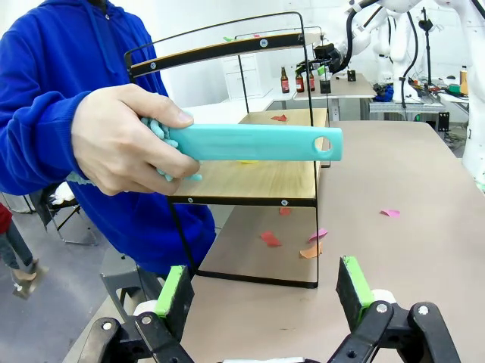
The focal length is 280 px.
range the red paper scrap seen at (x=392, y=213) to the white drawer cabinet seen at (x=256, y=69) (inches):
73
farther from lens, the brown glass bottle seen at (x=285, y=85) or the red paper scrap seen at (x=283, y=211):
brown glass bottle
